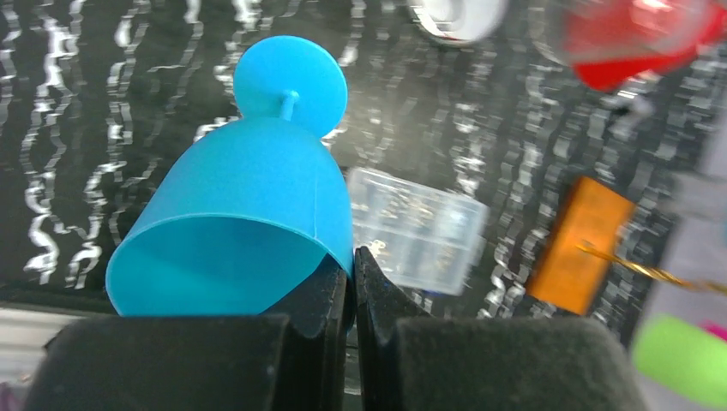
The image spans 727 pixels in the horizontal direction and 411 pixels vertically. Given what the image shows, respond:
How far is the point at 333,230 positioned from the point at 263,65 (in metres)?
0.155

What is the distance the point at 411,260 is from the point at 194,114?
0.320 meters

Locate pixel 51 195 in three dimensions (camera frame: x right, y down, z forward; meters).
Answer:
(-0.323, -0.014, 0.388)

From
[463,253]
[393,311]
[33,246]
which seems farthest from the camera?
[463,253]

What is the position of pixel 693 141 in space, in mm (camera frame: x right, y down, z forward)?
(618, -124, 673)

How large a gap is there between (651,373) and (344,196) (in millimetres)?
506

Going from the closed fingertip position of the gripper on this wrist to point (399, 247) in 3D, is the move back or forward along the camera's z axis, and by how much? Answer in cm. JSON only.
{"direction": "forward", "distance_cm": 33.9}

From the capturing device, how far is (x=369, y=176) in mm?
449

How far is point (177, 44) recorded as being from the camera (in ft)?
1.297

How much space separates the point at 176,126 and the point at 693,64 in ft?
2.730

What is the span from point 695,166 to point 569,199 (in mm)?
305

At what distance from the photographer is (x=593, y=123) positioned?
59.3 centimetres

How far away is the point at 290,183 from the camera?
0.382 feet

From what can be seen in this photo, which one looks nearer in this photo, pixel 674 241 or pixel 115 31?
pixel 115 31

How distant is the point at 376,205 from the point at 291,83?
0.830 feet

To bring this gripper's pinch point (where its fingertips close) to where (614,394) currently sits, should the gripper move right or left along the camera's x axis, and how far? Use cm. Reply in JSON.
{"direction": "right", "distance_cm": 2.3}

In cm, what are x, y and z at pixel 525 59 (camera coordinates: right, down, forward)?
(24.3, -21.6, 53.1)

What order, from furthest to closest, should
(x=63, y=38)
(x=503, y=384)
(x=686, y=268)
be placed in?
1. (x=686, y=268)
2. (x=63, y=38)
3. (x=503, y=384)

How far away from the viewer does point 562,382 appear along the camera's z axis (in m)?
0.030

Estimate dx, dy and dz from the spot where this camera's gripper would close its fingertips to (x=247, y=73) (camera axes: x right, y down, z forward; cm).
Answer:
(-6.6, -10.2, 8.1)

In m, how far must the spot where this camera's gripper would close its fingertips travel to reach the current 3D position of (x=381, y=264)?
0.338

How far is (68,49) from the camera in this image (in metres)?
0.367

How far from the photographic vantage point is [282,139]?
0.136 meters

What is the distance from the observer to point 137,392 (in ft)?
0.098

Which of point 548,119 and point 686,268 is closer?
point 548,119

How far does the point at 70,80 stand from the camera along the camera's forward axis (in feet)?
1.223

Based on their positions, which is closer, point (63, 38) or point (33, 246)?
point (63, 38)
